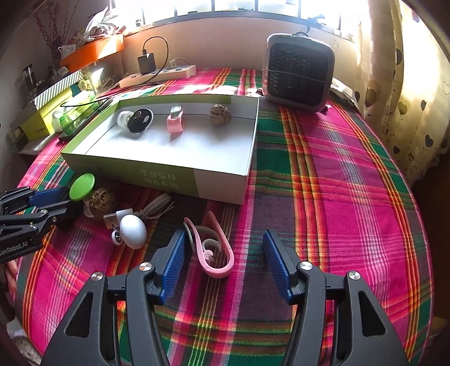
(1) If a waterline drawn on the image rose steadily from its bottom edge, which of the pink clip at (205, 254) or the brown wrinkled nut at (219, 115) would it reach first?
Solution: The pink clip
(2) Counting pixel rows from the top of the image, which of the brown wrinkled nut at (219, 115) or the pink clip has the higher row index?
Solution: The pink clip
